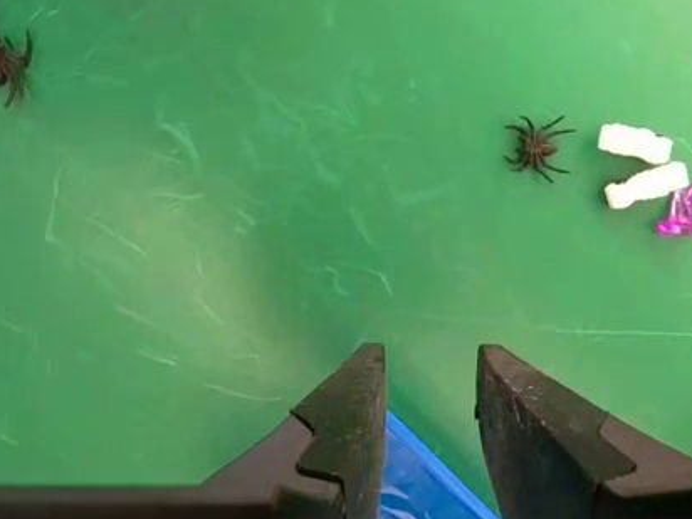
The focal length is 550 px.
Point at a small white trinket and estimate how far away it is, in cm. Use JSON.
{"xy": [627, 141], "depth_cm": 24.6}
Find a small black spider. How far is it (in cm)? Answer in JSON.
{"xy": [534, 150], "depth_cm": 25.1}
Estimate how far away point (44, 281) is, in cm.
23.4
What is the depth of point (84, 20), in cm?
22.6
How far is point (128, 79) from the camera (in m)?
0.230
